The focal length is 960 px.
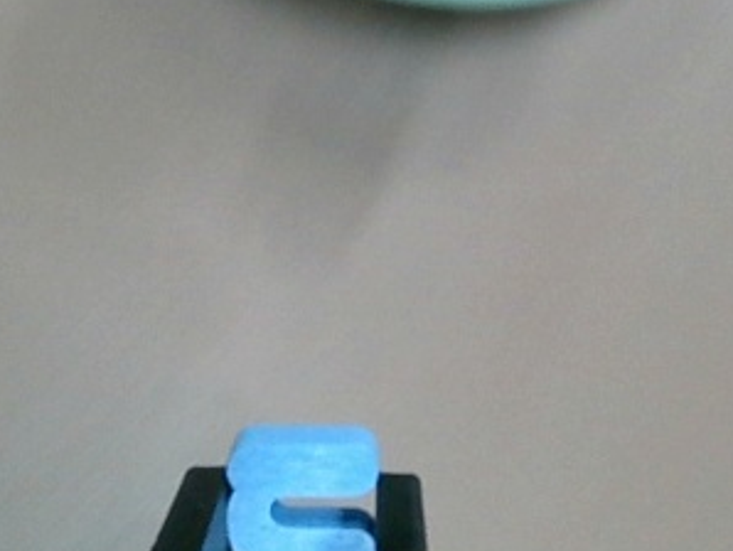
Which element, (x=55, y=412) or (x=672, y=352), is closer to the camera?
(x=55, y=412)

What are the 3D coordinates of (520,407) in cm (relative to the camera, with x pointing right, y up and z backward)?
(4.4, -3.7, -27.9)

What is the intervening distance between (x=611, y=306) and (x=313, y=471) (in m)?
0.155

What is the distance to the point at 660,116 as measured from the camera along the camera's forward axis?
26.9cm

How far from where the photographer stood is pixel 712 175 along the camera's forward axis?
0.901 ft

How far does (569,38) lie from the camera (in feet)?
0.859

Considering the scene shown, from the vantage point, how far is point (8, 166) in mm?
248

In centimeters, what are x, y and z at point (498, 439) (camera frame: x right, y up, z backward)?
(3.8, -4.7, -27.9)

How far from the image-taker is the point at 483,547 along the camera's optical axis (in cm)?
28.5

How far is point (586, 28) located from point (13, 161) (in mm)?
160

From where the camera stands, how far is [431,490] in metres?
0.279

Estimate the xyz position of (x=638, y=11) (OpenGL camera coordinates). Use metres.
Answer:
(0.077, 0.075, -0.263)

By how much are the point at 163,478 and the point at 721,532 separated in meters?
0.167

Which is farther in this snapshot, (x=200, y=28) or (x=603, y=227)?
(x=603, y=227)

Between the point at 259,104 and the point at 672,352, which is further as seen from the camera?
the point at 672,352

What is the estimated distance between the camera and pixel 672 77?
0.268 meters

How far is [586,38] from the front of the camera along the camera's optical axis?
0.862 ft

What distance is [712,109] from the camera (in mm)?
271

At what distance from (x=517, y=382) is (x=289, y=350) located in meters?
0.066

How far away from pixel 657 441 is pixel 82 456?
16.5cm

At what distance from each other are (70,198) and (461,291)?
0.110 meters
